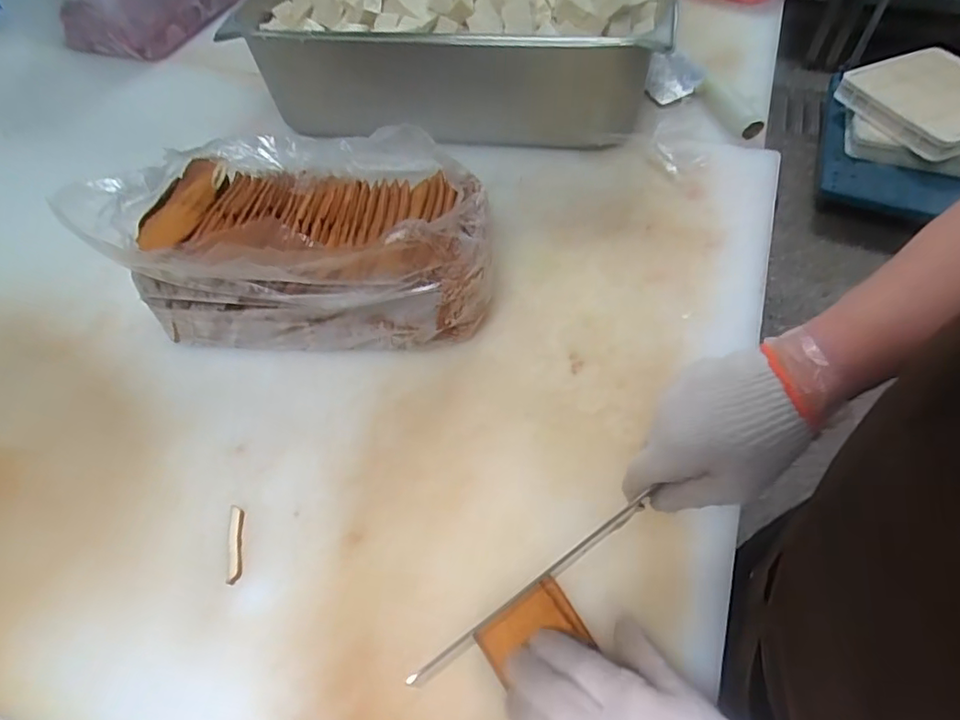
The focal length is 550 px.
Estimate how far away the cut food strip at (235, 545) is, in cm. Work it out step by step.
Edge pixels: (237, 506), (234, 584)
True span: about 6.2 cm
Apparent span = sqrt((237 - 234)^2 + (584 - 506)^2) = 78 px
Distance = focal length * true span / apparent span = 550 * 6.2 / 78 = 43.7 cm
